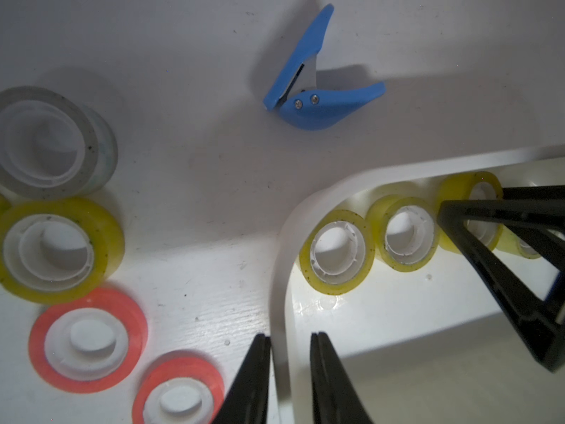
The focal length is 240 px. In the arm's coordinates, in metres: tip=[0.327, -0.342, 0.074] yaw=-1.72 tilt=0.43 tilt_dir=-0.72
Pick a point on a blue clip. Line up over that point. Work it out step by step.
Blue clip: at (312, 108)
Spot straight below the gripper: (294, 342)
Gap right in the image ~ 0.019 m
Gap up in the image ~ 0.096 m
Image right, in the arm's axes = (cos(yaw), sin(yaw)) = (cos(-1.72), sin(-1.72)) = (-0.149, -0.989)
Image up, in the arm's axes = (-sin(yaw), cos(yaw)) = (0.989, -0.149)
Move = gap right * image right + gap up * image up = 0.019 * (-0.149, -0.989) + 0.096 * (0.989, -0.149) = (0.092, -0.033) m
New position = tip + move = (0.327, -0.342) + (0.092, -0.033) = (0.419, -0.375) m
Distance to move = sqrt(0.092**2 + (-0.033)**2) = 0.098 m
Lined up before moving (within 0.02 m)? 0.098 >= 0.02, so no
